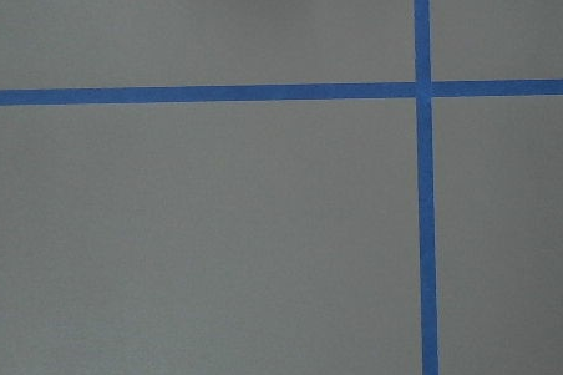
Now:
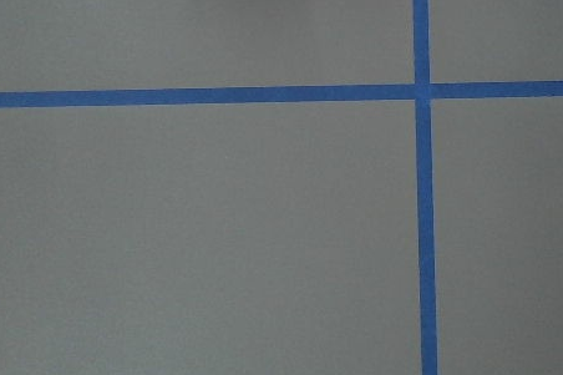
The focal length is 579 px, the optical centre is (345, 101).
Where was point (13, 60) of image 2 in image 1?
[12, 58]
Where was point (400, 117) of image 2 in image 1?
[401, 116]
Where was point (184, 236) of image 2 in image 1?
[185, 234]
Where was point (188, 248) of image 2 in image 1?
[188, 247]
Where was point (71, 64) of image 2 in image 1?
[71, 62]
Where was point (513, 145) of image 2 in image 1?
[514, 143]
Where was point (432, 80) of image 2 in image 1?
[433, 78]
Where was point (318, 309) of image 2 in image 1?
[318, 308]
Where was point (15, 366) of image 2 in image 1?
[15, 365]
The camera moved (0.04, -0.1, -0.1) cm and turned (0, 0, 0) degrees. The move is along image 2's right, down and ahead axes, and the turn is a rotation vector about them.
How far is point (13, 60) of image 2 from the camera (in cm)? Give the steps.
Match in image 1: (12, 58)
Lens distortion: small
Without the rotation = (12, 58) rotated by (0, 0, 0) degrees = (12, 58)
Shift in y = 58 − 60 = -2 px, too small to triangulate
Depth ≈ 37.7 cm
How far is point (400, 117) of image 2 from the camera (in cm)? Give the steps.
Match in image 1: (401, 116)
Lens distortion: small
Without the rotation = (401, 116) rotated by (0, 0, 0) degrees = (401, 116)
Shift in x = 401 − 400 = 1 px, too small to triangulate
Depth ≈ 37.1 cm
